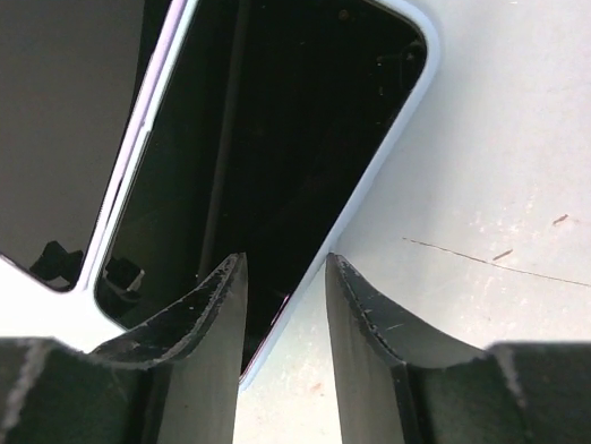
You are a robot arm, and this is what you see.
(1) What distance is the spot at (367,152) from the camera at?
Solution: about 137 mm
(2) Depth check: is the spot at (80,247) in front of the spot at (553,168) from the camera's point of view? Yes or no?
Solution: no
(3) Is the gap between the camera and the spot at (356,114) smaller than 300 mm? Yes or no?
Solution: yes
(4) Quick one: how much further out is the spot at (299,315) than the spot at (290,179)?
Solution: about 24 mm
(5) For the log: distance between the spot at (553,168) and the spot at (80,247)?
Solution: about 171 mm
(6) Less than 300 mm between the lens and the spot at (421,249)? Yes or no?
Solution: yes
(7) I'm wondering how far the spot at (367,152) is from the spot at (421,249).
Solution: about 39 mm
